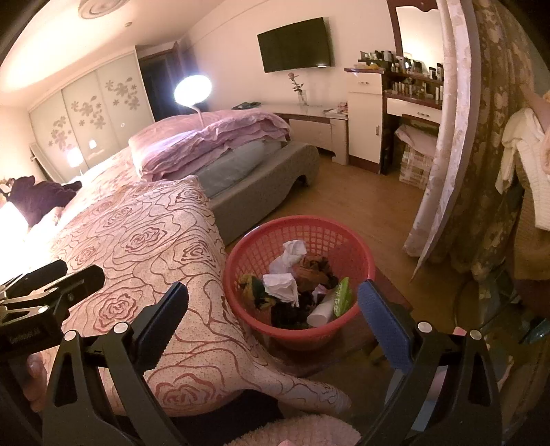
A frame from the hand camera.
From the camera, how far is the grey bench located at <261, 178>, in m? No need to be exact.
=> I'd estimate 1.11 meters.
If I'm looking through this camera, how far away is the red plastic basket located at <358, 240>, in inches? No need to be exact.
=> It's roughly 11 inches from the lens.
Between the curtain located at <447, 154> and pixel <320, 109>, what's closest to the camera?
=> The curtain located at <447, 154> sits closer.
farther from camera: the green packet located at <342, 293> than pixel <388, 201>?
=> No
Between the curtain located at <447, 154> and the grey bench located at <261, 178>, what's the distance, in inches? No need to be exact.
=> About 35 inches apart.
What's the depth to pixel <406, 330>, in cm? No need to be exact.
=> Approximately 6 centimeters.
